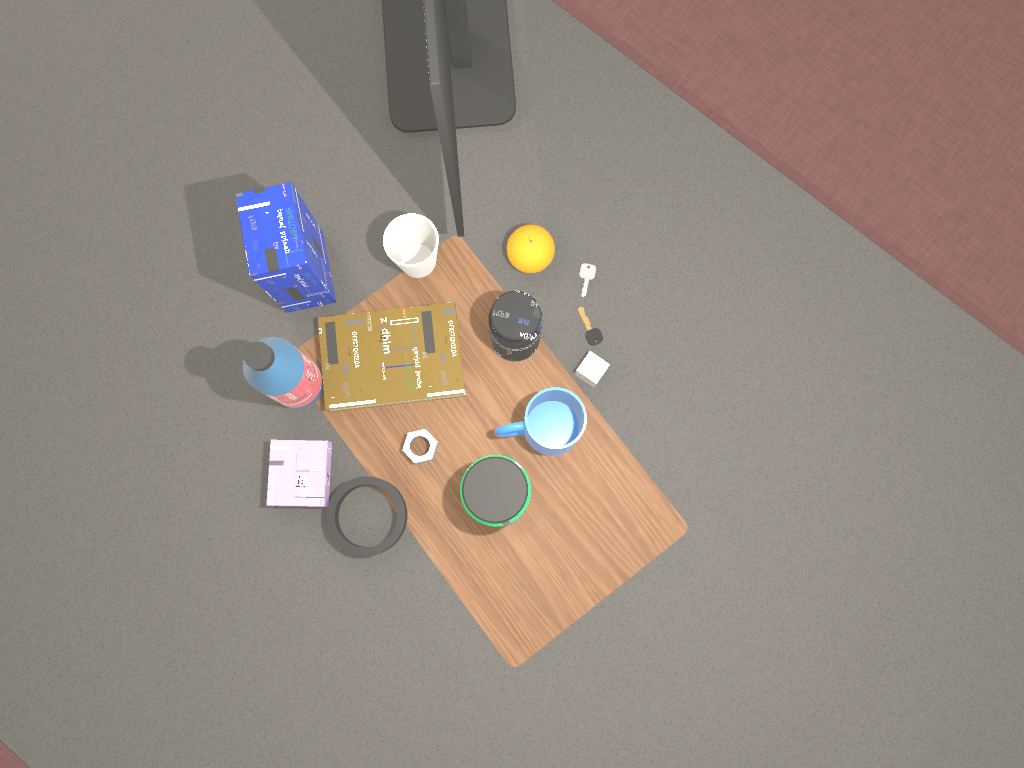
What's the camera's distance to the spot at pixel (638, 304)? Close to 1.133 m.
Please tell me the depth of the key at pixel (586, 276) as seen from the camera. 1.136 m, roughly.
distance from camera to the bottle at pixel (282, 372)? Roughly 0.968 m.
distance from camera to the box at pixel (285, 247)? Roughly 0.971 m from the viewpoint.
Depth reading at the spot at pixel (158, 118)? I'd estimate 1.176 m.
